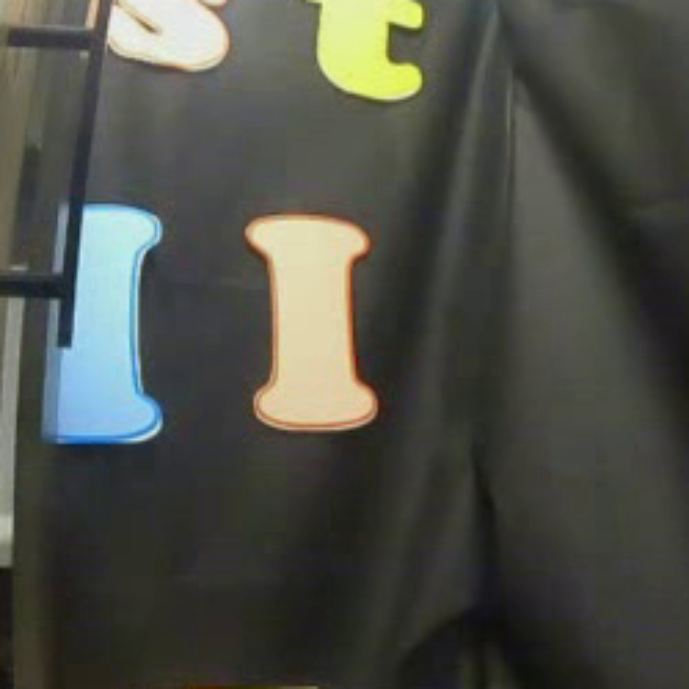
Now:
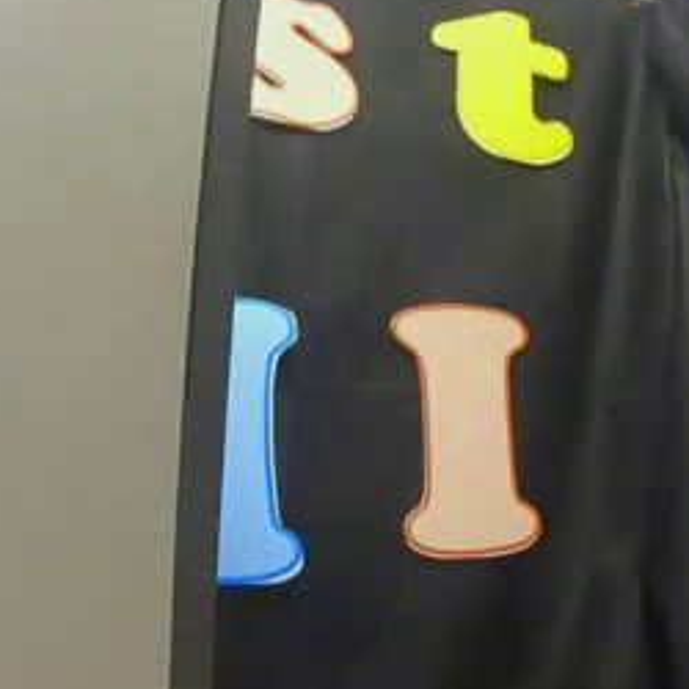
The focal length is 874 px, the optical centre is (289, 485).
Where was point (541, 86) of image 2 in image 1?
[396, 33]
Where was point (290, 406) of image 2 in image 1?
[153, 297]
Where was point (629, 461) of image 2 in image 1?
[463, 356]
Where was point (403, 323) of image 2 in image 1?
[257, 231]
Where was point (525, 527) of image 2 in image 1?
[362, 406]
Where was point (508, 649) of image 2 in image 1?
[352, 516]
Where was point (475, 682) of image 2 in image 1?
[320, 546]
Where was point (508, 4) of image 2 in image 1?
out of view
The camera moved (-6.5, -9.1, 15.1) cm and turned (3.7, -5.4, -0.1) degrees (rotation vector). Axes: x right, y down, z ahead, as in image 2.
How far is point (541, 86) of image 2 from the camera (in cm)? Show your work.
In image 1: (396, 33)
Lens distortion: too large to triangulate
Depth by eye ≈ 103.0 cm
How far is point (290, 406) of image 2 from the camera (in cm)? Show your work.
In image 1: (153, 297)
Lens distortion: too large to triangulate
Depth by eye ≈ 85.5 cm
